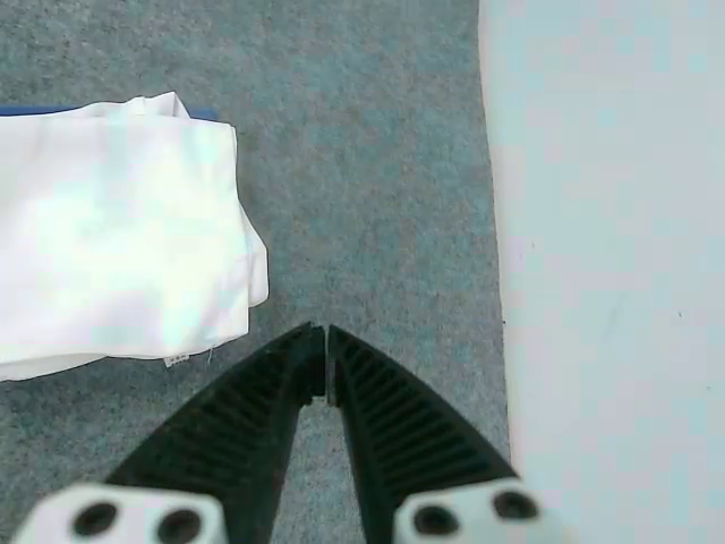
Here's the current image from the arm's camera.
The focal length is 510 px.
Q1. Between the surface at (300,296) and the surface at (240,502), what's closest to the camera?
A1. The surface at (240,502)

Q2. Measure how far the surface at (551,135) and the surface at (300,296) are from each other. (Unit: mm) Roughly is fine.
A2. 256 mm

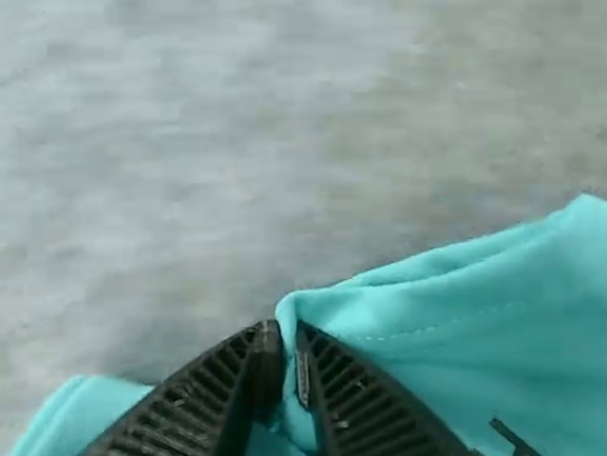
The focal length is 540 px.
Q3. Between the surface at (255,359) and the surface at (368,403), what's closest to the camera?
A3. The surface at (368,403)

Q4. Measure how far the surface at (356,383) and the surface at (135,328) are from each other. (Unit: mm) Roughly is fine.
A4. 57 mm

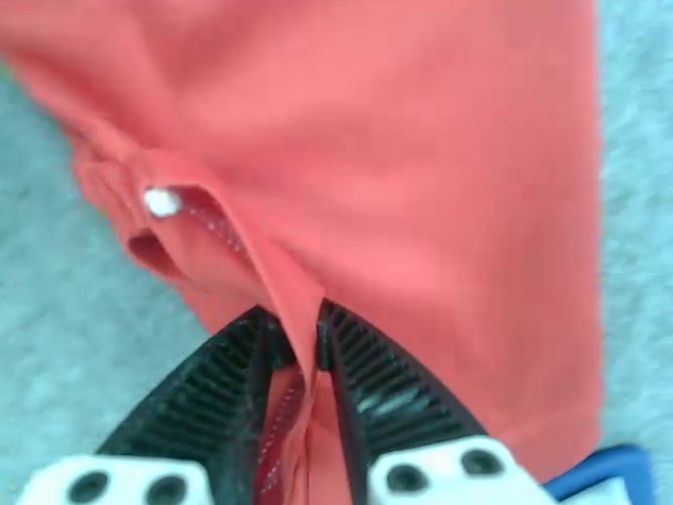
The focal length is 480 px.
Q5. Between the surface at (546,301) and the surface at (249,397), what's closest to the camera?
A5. The surface at (249,397)

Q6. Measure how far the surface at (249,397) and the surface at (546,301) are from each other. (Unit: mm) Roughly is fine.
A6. 110 mm

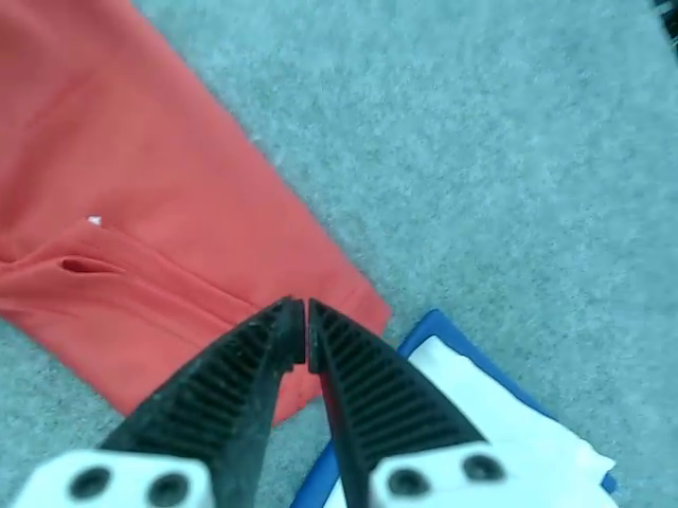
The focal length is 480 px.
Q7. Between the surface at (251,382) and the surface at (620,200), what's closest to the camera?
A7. The surface at (251,382)

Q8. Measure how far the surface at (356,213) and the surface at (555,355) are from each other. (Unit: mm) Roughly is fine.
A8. 167 mm

